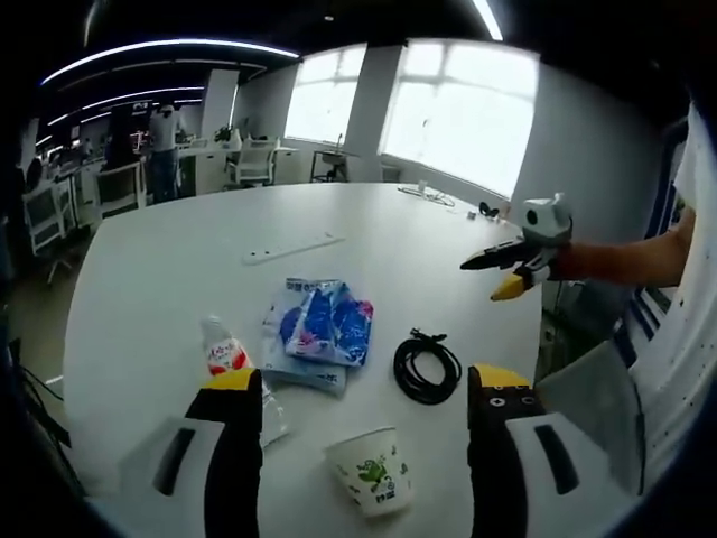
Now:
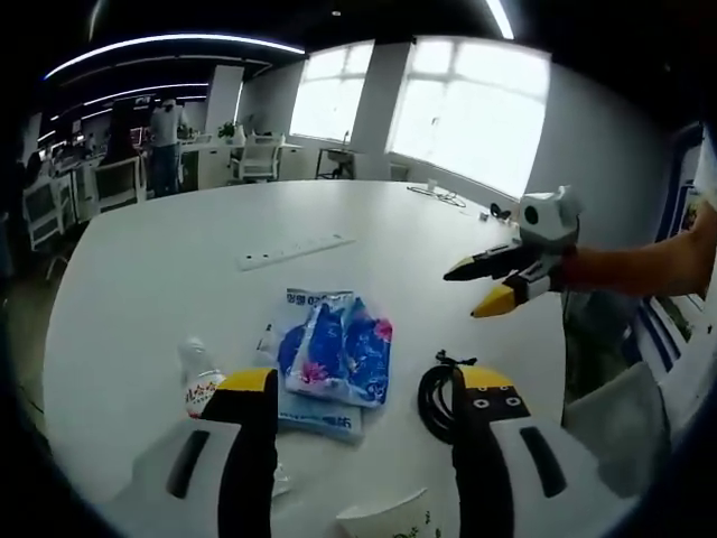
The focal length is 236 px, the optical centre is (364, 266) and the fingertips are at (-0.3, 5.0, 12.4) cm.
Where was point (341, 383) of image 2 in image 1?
[329, 344]
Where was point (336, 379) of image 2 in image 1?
[325, 341]
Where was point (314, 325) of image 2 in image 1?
[309, 306]
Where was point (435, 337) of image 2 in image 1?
[410, 316]
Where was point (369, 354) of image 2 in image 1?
[353, 327]
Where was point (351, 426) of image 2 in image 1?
[337, 381]
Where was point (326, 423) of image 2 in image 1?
[317, 377]
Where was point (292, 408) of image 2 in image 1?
[290, 368]
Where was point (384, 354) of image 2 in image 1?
[366, 328]
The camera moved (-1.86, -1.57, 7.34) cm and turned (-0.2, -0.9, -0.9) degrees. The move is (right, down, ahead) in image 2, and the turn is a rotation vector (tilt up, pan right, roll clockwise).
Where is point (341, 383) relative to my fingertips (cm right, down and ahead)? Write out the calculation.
Same point in image 1: (329, 344)
Lens distortion: too large to triangulate
Depth by eye: about 19.9 cm
Right of the camera: about -2.2 cm
Down from the camera: about 10.8 cm
Offset = (right, down, depth) - fingertips = (-2.2, 10.8, 19.9) - (-0.3, 5.0, 12.4) = (-1.9, 5.8, 7.5) cm
Is that point where the fingertips would close? no
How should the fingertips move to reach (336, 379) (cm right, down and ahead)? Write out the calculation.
Same point in image 1: (325, 341)
Lens distortion: too large to triangulate
Depth by eye: about 20.0 cm
Right of the camera: about -2.6 cm
Down from the camera: about 10.4 cm
Offset = (right, down, depth) - fingertips = (-2.6, 10.4, 20.0) - (-0.3, 5.0, 12.4) = (-2.3, 5.4, 7.6) cm
Is that point where the fingertips would close? no
